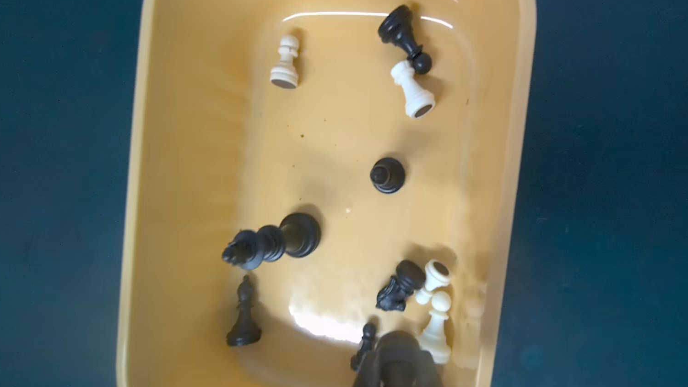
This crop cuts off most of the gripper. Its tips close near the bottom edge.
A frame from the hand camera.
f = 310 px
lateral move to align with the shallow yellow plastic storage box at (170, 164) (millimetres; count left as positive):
108
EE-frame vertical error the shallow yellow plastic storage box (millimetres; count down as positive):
-34
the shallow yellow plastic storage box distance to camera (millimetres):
152
